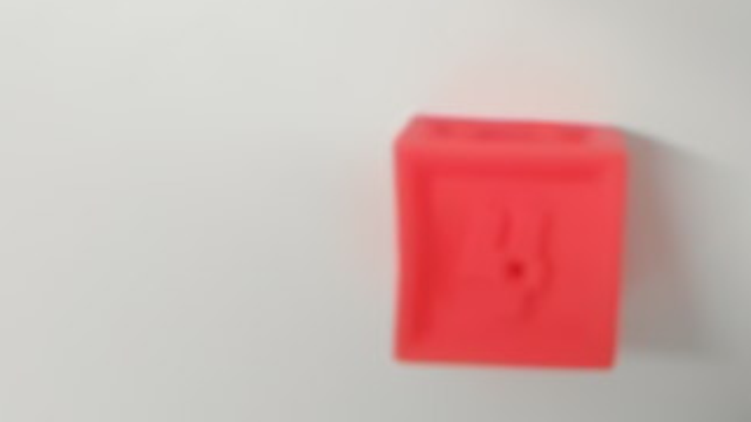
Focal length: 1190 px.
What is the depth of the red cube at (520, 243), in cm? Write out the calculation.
Physical span ≈ 5.2 cm
Edge pixels: (400, 237), (620, 248)
Apparent span = √((620 − 400)² + (248 − 237)²) = 220 px
Depth = focal length × physical span / apparent span = 1190 × 5.2 / 220 = 28.1 cm
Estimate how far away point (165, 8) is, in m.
0.311
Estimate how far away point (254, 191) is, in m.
0.324
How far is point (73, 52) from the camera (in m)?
0.314
